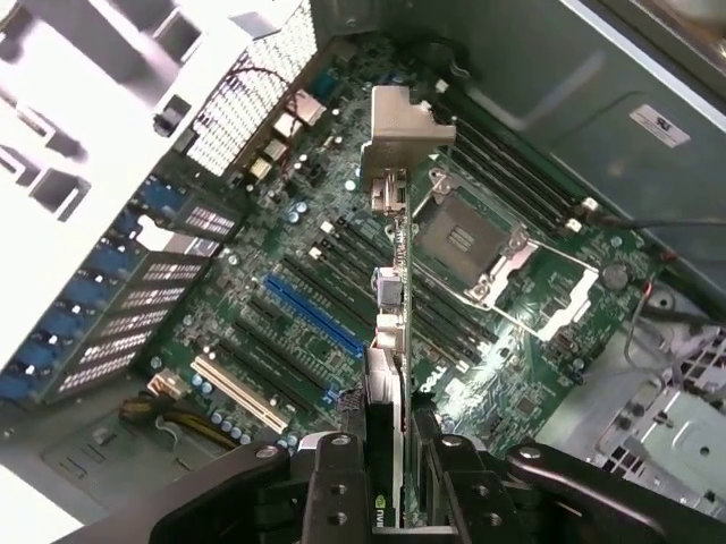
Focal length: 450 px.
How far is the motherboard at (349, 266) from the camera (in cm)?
34.6
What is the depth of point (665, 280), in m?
0.367
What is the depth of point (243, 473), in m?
0.092
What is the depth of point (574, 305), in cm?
30.1
